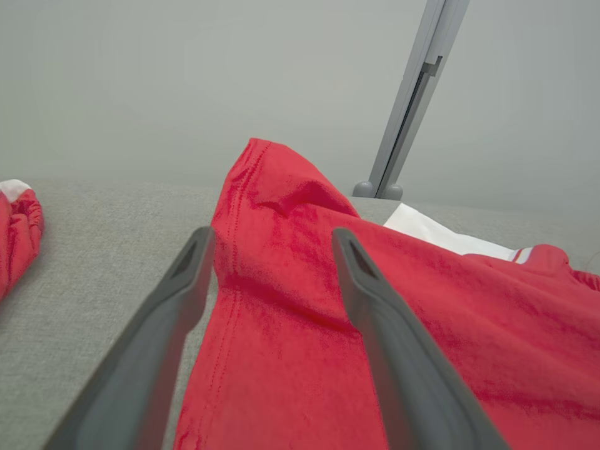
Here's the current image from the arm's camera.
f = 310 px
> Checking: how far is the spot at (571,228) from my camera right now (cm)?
around 38.8 centimetres
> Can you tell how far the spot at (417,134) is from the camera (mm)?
around 625 millimetres
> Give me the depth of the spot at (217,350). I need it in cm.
around 17.8 centimetres
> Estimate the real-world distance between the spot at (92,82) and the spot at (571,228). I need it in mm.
around 765 millimetres
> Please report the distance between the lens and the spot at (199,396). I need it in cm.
around 15.7 centimetres
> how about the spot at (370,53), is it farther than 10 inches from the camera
yes
